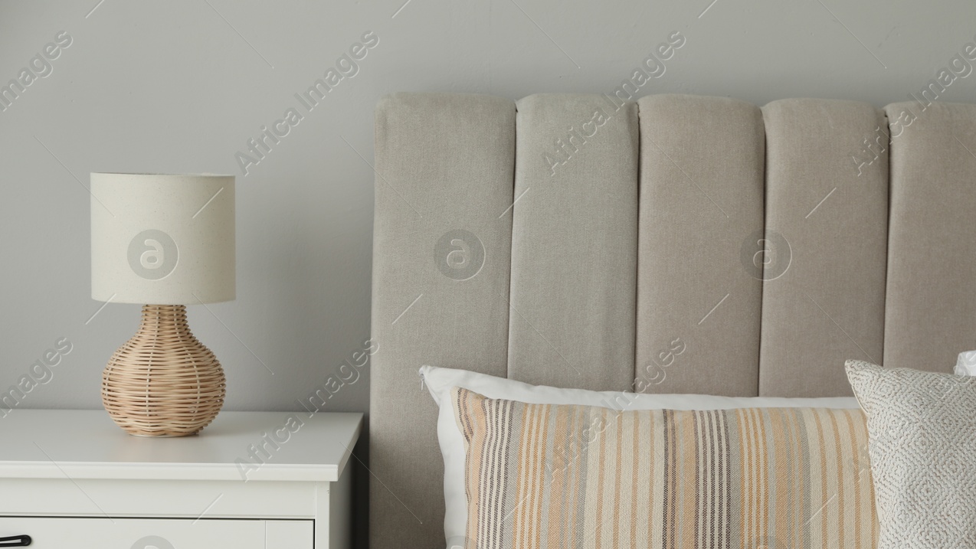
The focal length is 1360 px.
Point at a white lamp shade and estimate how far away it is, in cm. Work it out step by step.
Pixel: (162, 238)
Opposite edges: (91, 227), (233, 249)
Size in the image = √((233 − 91)² + (249 − 227)²) = 144 px
Physical size ≈ 21.6 cm
Distance from the camera = focal length × physical size ÷ size in the image = 1360 × 21.6 ÷ 144 = 204.0 cm
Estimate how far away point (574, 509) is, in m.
1.85
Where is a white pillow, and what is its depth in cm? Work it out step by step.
Pixel: (538, 396)
Opposite edges: (443, 488), (855, 400)
Size in the image = √((855 − 443)² + (488 − 400)²) = 421 px
Physical size ≈ 65.4 cm
Distance from the camera = focal length × physical size ÷ size in the image = 1360 × 65.4 ÷ 421 = 211.3 cm
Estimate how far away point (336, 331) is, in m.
2.40
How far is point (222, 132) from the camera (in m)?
2.33
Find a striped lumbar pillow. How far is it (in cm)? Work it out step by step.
Pixel: (663, 535)
Opposite edges: (469, 532), (873, 539)
Size in the image = √((873 − 469)² + (539 − 532)²) = 404 px
Physical size ≈ 54.8 cm
Distance from the camera = focal length × physical size ÷ size in the image = 1360 × 54.8 ÷ 404 = 184.5 cm
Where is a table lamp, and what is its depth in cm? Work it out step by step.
Pixel: (163, 278)
Opposite edges: (161, 175), (163, 435)
Size in the image = √((163 − 161)² + (435 − 175)²) = 260 px
Physical size ≈ 39.3 cm
Distance from the camera = focal length × physical size ÷ size in the image = 1360 × 39.3 ÷ 260 = 205.6 cm
